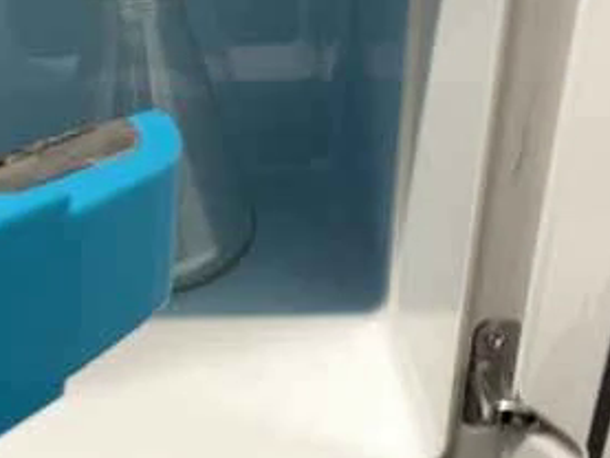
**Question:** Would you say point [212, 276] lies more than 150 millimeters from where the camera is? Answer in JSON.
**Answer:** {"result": true}

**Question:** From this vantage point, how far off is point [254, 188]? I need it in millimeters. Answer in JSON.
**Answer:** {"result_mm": 434}

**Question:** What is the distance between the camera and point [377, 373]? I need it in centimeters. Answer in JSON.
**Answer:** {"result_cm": 31.6}

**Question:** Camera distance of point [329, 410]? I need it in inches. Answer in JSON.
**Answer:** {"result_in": 11.8}

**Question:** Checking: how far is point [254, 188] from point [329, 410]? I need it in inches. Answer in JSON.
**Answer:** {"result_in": 6.2}

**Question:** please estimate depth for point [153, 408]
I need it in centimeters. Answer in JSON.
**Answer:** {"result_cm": 29.8}

